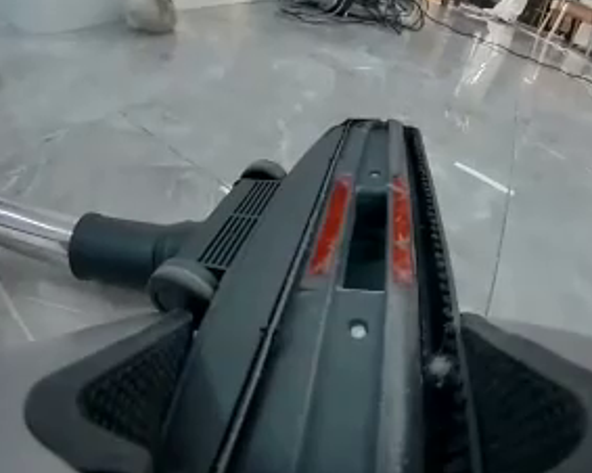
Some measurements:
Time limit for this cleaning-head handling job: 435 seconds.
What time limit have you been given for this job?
435 seconds

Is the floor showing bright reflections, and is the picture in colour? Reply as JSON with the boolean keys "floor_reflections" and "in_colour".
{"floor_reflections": true, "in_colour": true}

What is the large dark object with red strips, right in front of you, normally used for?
It is a vacuum cleaner head, used for sucking up dust and dirt from floors.

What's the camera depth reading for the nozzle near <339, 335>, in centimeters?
Roughly 8.1 centimetres from the viewpoint.

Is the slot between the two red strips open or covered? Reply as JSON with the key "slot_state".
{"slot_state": "open"}

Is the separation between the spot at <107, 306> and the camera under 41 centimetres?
yep

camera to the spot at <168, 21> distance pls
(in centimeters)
It's 49.7 centimetres away.

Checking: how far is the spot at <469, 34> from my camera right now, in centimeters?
105.3 centimetres, roughly.

